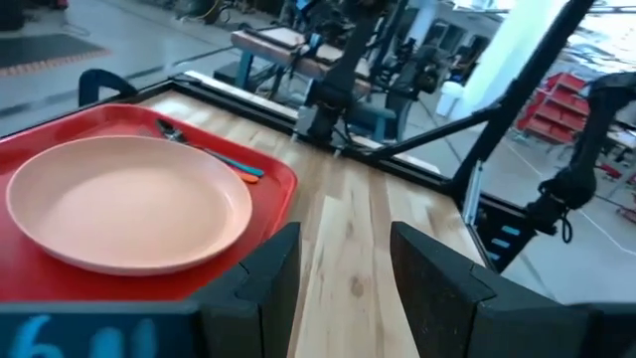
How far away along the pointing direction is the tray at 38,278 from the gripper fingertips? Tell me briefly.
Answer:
It's 144 millimetres.
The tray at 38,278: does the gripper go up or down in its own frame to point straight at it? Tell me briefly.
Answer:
You'd move down.
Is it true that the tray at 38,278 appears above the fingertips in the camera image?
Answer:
No.
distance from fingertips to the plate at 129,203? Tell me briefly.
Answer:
The plate is 382 millimetres away.
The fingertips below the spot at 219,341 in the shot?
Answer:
No.
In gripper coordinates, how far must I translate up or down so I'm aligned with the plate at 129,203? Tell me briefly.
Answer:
Shift 106 millimetres down.
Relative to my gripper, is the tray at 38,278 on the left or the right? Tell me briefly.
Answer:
Left, that's it.
